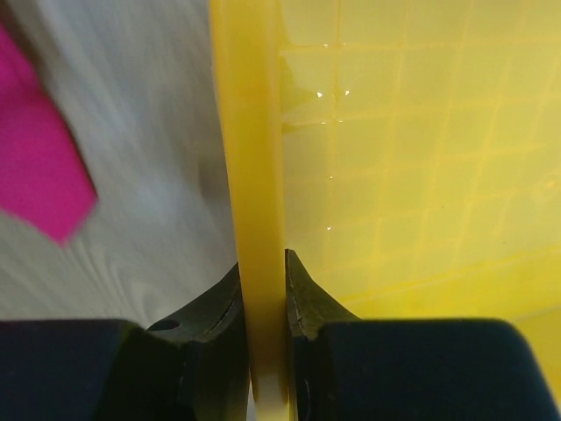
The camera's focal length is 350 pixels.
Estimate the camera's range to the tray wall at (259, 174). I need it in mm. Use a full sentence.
The camera sees the tray wall at (259, 174) at a depth of 78 millimeters.
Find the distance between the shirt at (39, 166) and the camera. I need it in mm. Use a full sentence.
Looking through the camera, the shirt at (39, 166) is about 138 millimeters away.
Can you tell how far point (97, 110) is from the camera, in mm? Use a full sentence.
The range from the camera to point (97, 110) is 138 millimeters.
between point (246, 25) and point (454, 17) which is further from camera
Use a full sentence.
Checking point (246, 25) against point (454, 17), the farther from the camera turns out to be point (454, 17).
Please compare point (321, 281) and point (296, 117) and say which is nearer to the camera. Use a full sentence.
Between point (296, 117) and point (321, 281), the nearer to the camera turns out to be point (296, 117).
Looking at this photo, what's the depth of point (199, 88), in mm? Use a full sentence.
Measured from the camera, point (199, 88) is 143 millimeters away.
